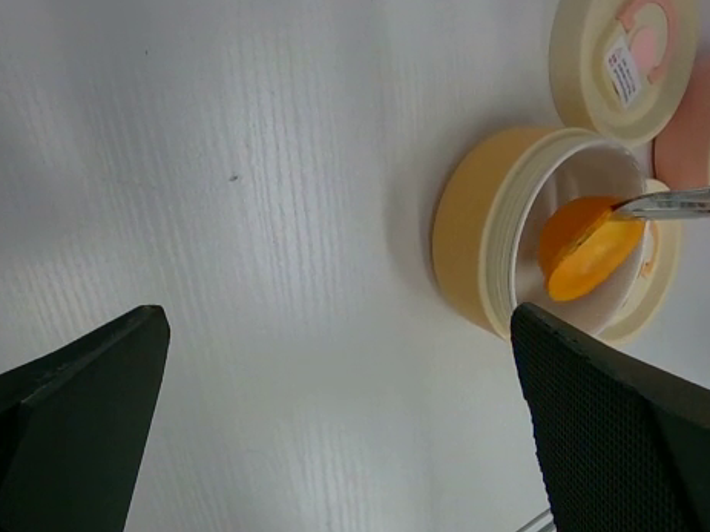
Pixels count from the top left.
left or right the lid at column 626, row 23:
right
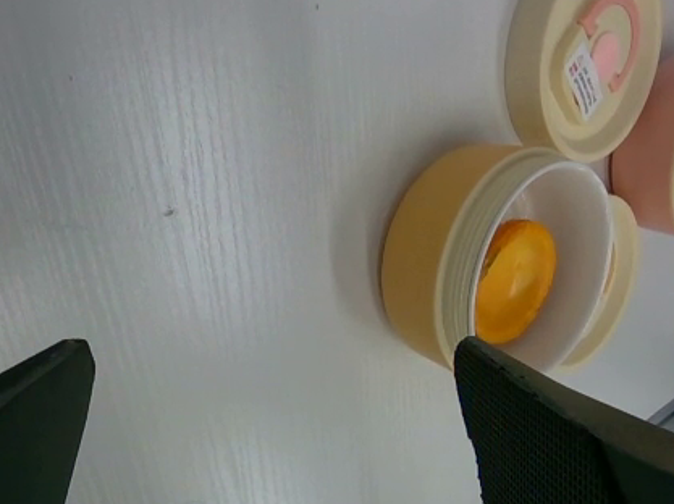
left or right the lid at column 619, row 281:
right
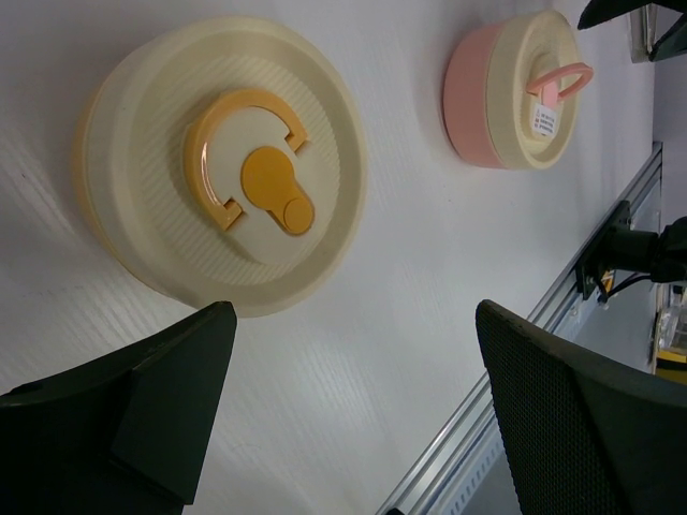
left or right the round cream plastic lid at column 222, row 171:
left
